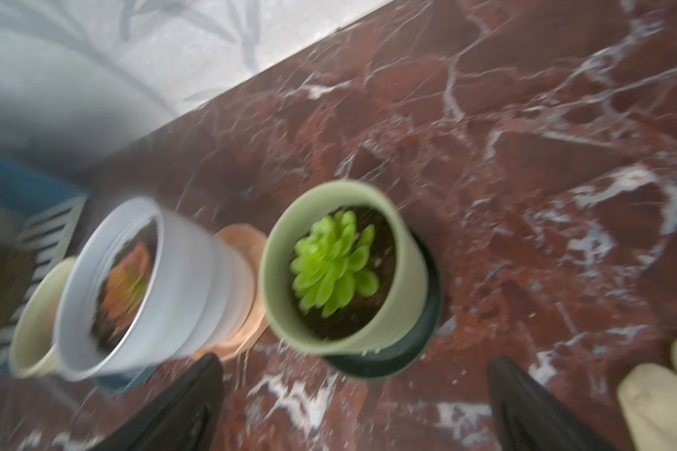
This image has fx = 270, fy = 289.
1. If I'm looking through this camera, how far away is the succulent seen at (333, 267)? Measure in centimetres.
The succulent seen at (333, 267) is at a depth of 18.0 cm.
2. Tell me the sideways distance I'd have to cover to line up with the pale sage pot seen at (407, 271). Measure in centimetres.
The side offset from the fingertips to the pale sage pot seen at (407, 271) works out to 3.0 cm right.
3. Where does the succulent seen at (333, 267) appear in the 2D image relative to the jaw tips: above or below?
In the 2D image, the succulent seen at (333, 267) is above the jaw tips.
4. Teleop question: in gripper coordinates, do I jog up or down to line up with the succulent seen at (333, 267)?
For pointing at the succulent seen at (333, 267), the required vertical shift in the gripper frame is down.
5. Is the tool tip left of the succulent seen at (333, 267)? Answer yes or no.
no
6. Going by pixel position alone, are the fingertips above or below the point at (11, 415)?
The fingertips appear above the point at (11, 415) in the frame.
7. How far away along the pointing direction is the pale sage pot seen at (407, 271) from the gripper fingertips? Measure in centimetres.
The approach depth from the fingertips to the pale sage pot seen at (407, 271) is about 6.3 cm.
